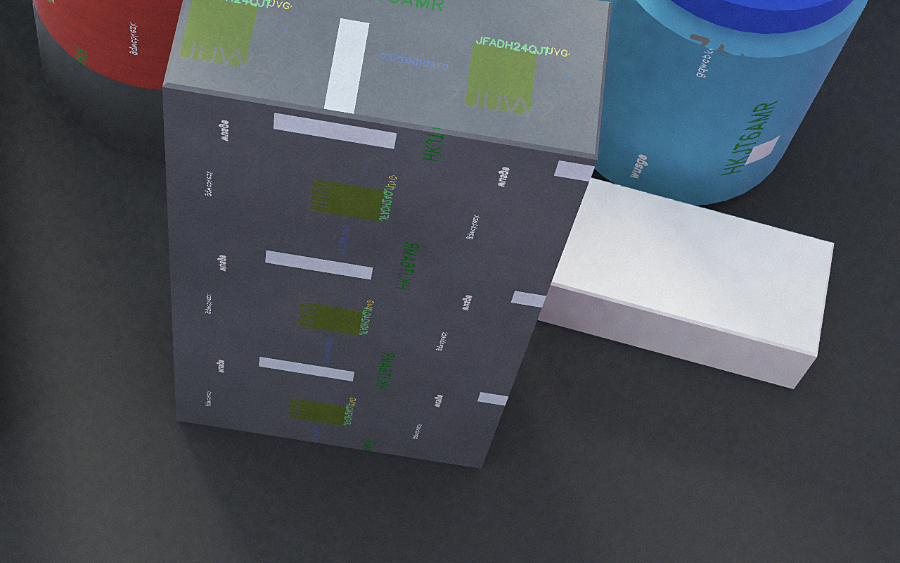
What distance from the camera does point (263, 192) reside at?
39.6cm

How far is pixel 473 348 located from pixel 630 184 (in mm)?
133

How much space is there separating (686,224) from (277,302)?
15.6 cm

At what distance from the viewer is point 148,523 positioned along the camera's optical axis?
1.657 ft

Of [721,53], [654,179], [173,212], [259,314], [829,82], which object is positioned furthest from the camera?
[829,82]

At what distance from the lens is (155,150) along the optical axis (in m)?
0.557

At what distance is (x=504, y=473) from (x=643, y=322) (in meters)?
0.063

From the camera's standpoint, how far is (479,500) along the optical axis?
0.521m

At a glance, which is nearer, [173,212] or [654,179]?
[173,212]

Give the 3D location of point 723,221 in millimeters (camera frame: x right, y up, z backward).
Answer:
(85, 19, -546)

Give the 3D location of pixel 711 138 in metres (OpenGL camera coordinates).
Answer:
(0.080, 0.043, -0.534)

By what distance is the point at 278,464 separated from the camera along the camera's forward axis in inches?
20.40

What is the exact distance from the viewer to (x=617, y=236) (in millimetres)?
539

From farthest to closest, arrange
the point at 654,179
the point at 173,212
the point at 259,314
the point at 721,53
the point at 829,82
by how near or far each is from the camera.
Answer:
1. the point at 829,82
2. the point at 654,179
3. the point at 721,53
4. the point at 259,314
5. the point at 173,212

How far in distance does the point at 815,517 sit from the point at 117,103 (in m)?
0.247

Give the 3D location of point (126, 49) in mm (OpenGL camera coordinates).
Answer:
(-94, 67, -509)

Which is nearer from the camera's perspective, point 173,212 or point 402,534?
point 173,212

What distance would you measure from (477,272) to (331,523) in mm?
126

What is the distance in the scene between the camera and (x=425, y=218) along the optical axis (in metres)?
0.398

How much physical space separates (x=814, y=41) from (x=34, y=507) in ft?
0.852

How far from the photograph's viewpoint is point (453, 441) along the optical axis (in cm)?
50.9

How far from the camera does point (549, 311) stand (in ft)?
1.782

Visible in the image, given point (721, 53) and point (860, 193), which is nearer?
point (721, 53)
